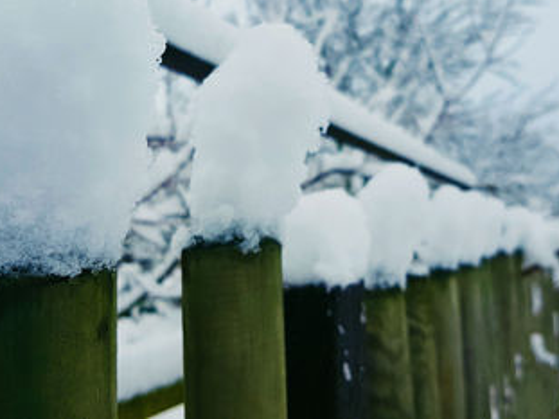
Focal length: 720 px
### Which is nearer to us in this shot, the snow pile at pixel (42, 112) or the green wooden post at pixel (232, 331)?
the snow pile

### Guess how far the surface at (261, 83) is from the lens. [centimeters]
approx. 58.1 cm

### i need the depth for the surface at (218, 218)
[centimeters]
approx. 54.9 cm

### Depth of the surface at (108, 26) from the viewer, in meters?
approx. 0.407 m

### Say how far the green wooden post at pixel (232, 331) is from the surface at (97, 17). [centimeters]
approx. 26.1 cm

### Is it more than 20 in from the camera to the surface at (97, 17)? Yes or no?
no

